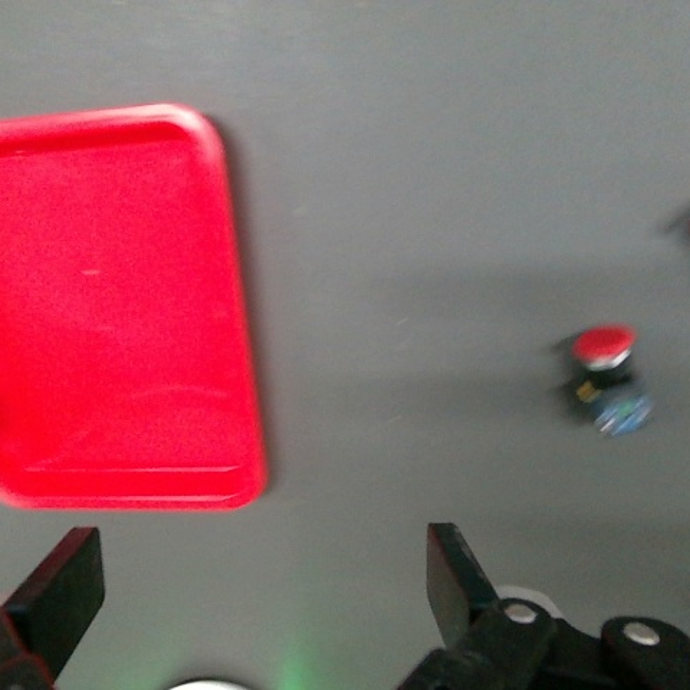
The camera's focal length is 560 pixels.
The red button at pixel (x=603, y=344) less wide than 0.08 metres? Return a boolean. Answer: true
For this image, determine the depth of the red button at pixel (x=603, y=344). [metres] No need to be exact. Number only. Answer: 0.40
